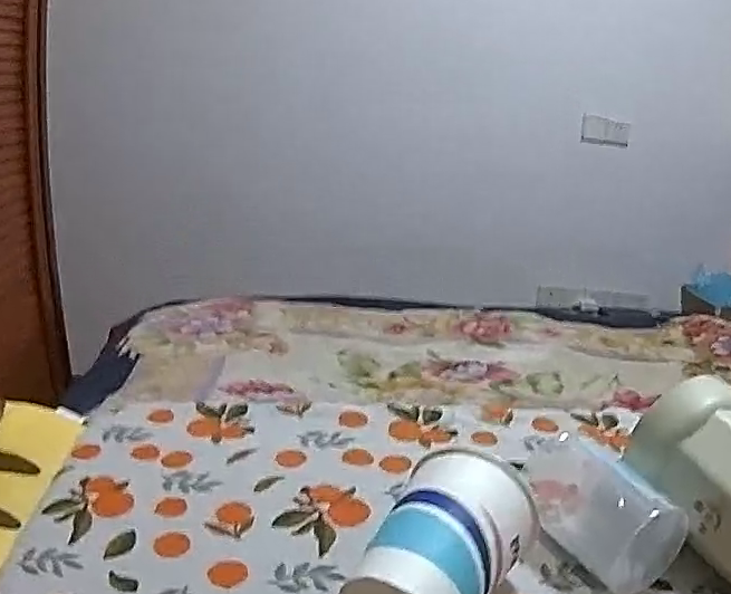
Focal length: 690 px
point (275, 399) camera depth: 3.5 feet
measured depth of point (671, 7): 6.7 feet
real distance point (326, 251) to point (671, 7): 4.8 feet
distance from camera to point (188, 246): 7.4 feet
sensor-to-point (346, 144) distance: 7.1 feet
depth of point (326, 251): 7.5 feet
